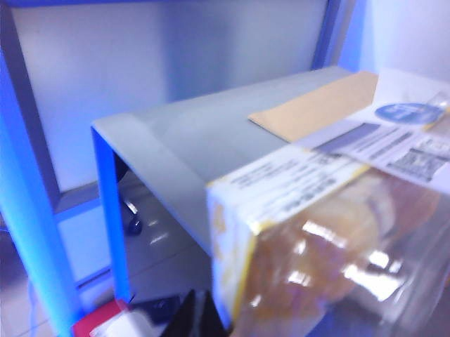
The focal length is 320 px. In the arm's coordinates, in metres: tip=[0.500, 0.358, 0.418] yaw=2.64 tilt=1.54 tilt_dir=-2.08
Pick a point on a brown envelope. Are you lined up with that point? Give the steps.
Brown envelope: at (291, 121)
Where the gripper would land if lowered straight down: below the picture
Offset right in the picture ~ 0.061 m
Offset up in the picture ~ 0.192 m
Picture right, in the arm's axes = (cos(yaw), sin(yaw)) = (cos(2.64), sin(2.64)) = (-0.877, 0.481)
Picture up, in the arm's axes = (-sin(yaw), cos(yaw)) = (-0.481, -0.877)
Move = offset right * picture right + offset up * picture up = 0.061 * (-0.877, 0.481) + 0.192 * (-0.481, -0.877) = (-0.146, -0.139) m
Target = tip + move = (0.500, 0.358) + (-0.146, -0.139) = (0.354, 0.219) m
Length of the move = sqrt((-0.146)**2 + (-0.139)**2) = 0.202 m
Lined up (within 0.02 m)? 0.202 >= 0.02, so no
